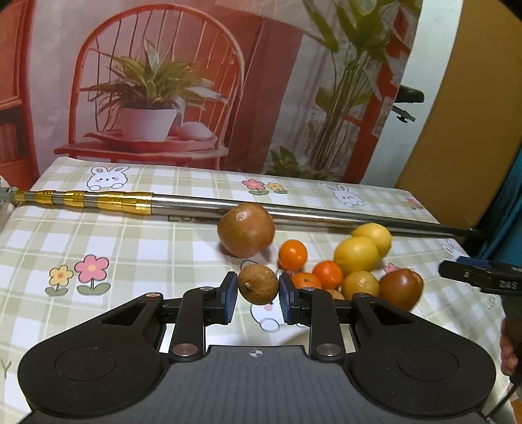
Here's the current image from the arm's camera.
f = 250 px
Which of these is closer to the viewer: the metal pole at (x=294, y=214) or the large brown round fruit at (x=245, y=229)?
the large brown round fruit
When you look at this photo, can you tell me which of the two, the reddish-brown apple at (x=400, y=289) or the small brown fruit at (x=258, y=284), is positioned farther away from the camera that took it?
the reddish-brown apple
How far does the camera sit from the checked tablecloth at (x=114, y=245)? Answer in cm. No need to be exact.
around 25cm
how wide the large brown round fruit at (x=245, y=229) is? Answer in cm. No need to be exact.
around 6cm
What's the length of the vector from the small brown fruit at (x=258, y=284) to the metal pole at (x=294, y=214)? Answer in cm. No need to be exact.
around 22cm
